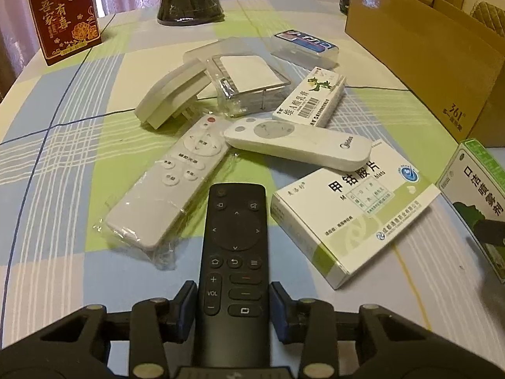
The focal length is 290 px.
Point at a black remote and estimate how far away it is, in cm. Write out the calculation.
Position in the image: (233, 306)
Edge pixels: (200, 275), (268, 275)
Apparent size = 268 − 200 = 68 px
Real size ≈ 3.7 cm
Distance = focal length × real size ÷ apparent size = 290 × 3.7 ÷ 68 = 15.8 cm
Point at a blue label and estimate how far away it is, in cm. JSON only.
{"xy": [302, 39], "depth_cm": 33.3}
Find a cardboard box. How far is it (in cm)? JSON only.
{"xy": [439, 71], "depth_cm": 25.8}
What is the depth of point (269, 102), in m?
0.275
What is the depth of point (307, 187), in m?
0.186
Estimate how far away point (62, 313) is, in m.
0.159
